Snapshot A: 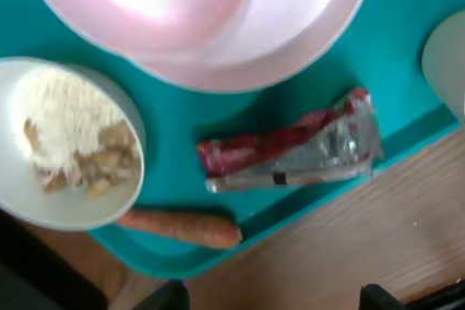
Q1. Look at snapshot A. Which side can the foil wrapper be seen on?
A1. Right

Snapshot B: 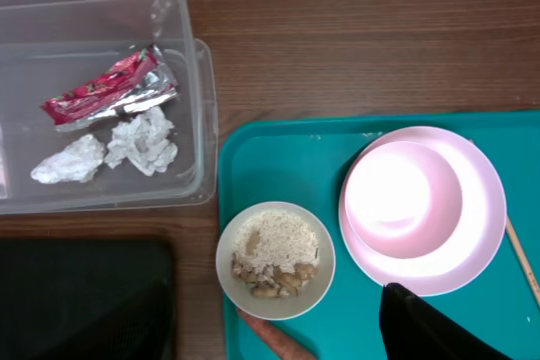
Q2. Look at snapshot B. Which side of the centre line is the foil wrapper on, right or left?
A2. Left

